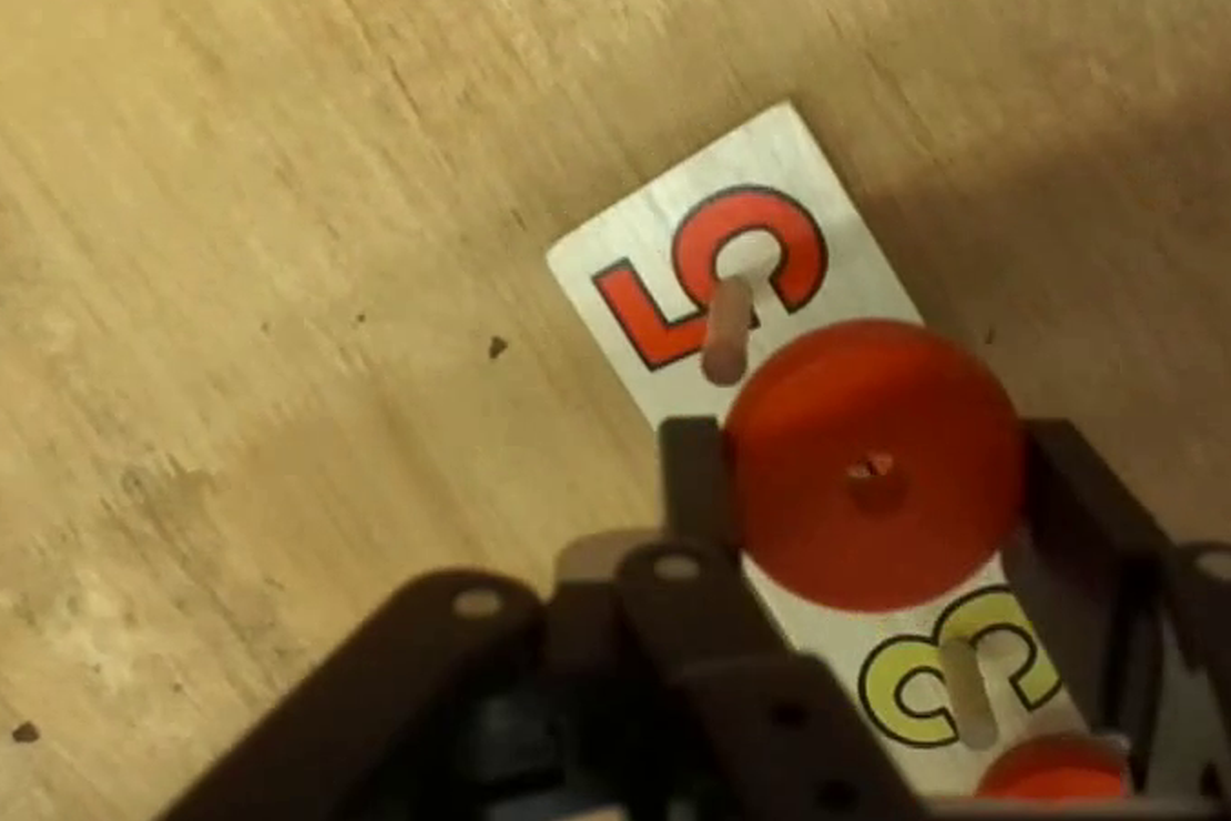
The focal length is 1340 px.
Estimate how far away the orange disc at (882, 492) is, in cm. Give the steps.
True span: about 3.6 cm
Endpoints: (857, 321), (899, 609)
Span in the image = sqrt((899 - 857)^2 + (609 - 321)^2) = 291 px
Distance from the camera = focal length * true span / span in the image = 1340 * 3.6 / 291 = 16.6 cm
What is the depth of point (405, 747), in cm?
9.9
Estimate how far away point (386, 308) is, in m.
0.27
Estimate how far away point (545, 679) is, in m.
0.12
